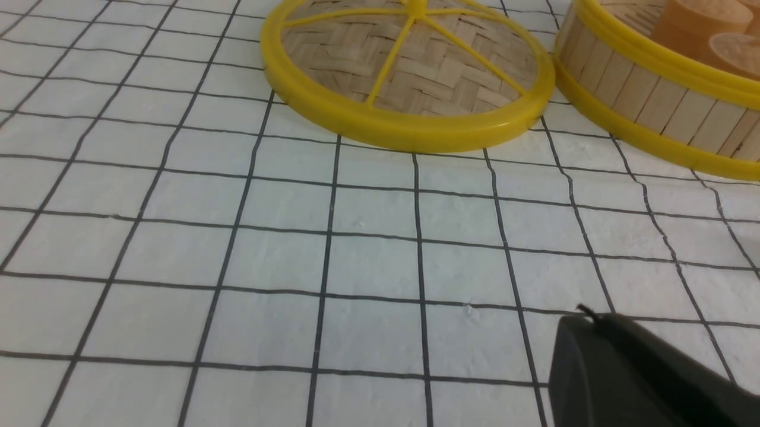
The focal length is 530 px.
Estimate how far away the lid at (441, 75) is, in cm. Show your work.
Actual size ≈ 20.8 cm
Edges: (267, 75), (553, 75)
Size in pixels = 553 - 267 = 286 px
Distance = focal length * actual size / size in pixels = 530 * 20.8 / 286 = 38.5 cm
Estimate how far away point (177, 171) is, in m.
0.298
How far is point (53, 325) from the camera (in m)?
0.223
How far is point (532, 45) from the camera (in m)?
0.424
